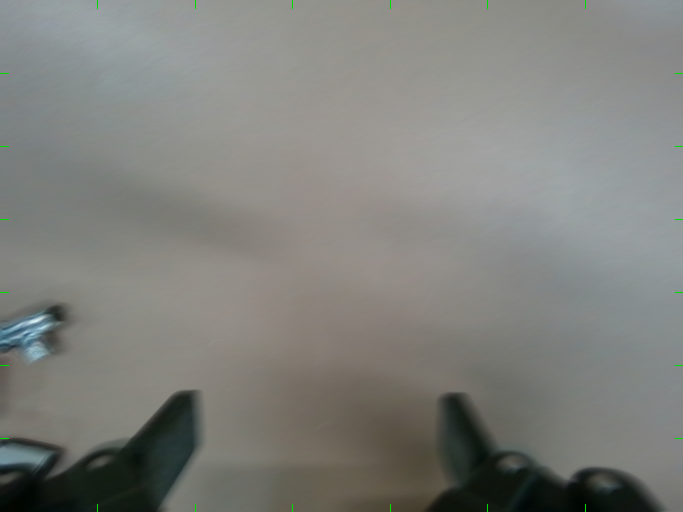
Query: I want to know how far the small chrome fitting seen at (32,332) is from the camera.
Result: 13 inches
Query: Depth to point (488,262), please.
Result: 14 inches
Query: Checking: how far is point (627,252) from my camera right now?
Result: 14 inches
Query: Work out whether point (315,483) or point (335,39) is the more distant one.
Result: point (315,483)
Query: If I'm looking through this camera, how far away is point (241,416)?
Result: 15 inches
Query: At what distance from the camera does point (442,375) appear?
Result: 15 inches
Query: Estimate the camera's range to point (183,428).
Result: 5 inches
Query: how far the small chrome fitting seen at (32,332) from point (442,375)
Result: 14 inches
